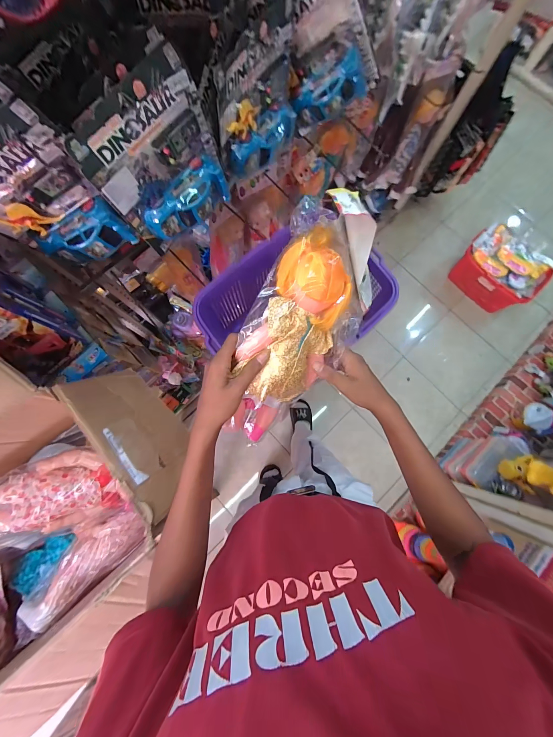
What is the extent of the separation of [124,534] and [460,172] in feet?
6.133

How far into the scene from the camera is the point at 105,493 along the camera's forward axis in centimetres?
51.8

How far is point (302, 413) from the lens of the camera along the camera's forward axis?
4.414 feet

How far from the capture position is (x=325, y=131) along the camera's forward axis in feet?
2.906

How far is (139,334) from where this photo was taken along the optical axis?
3.843ft

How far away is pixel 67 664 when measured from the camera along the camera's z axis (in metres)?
0.387

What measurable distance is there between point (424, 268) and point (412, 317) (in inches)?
13.62

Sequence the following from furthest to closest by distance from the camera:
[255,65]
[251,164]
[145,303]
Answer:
1. [145,303]
2. [251,164]
3. [255,65]

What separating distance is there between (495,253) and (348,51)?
47.80 inches

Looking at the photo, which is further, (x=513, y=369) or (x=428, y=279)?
(x=428, y=279)

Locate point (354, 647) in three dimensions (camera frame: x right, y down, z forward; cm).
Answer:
(5.1, 18.3, 18.1)

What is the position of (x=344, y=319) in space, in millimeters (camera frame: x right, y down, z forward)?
(98, -71, 399)

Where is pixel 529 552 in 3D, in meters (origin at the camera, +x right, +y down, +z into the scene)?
(0.622, 0.451, 0.675)

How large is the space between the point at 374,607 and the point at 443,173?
1.689 m

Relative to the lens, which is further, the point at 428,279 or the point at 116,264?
the point at 428,279

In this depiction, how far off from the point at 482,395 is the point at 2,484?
70.24 inches

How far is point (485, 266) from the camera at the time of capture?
133.8 cm

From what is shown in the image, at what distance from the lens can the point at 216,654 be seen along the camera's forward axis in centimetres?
19.9

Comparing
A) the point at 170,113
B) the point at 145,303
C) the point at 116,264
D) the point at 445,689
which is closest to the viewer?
the point at 445,689

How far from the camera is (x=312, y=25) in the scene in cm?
46.6

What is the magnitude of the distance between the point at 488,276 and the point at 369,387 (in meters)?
1.395

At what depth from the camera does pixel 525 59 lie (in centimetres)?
162.8

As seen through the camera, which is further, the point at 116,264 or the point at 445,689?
the point at 116,264
